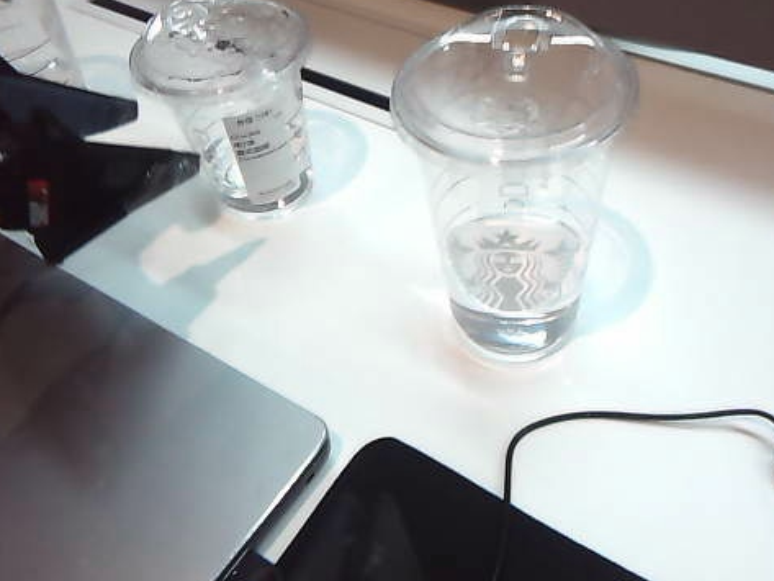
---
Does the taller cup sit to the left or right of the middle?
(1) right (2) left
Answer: 1
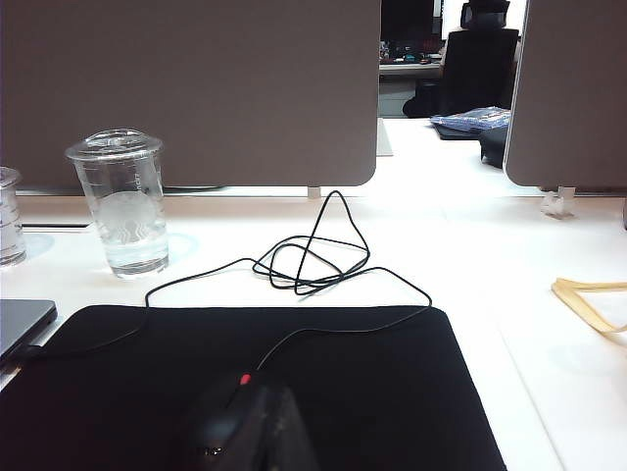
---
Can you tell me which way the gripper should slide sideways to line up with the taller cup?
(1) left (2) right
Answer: 1
